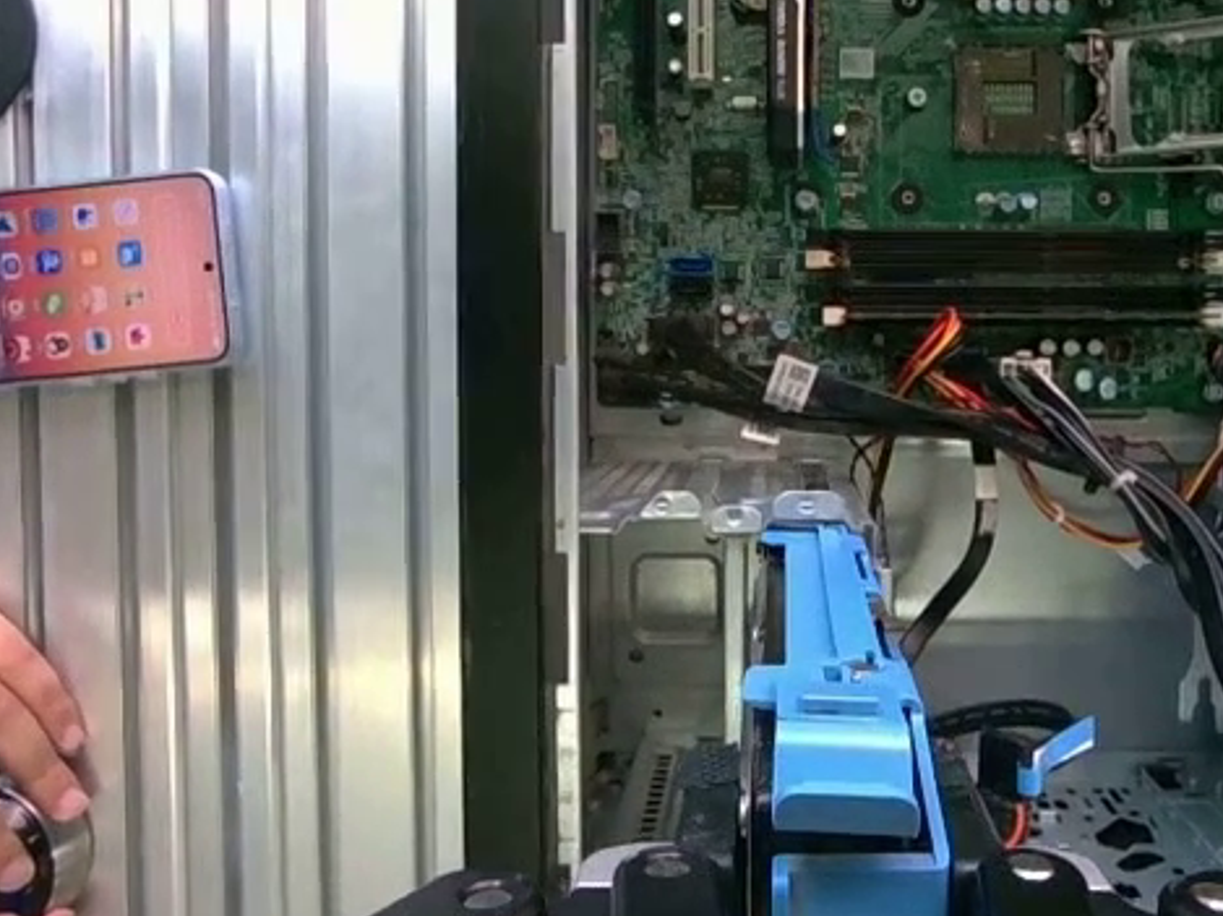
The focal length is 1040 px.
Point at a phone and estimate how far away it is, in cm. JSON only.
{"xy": [103, 277], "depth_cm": 40.3}
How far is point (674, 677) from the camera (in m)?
0.41
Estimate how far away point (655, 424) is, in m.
0.41
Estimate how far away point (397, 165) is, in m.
0.41
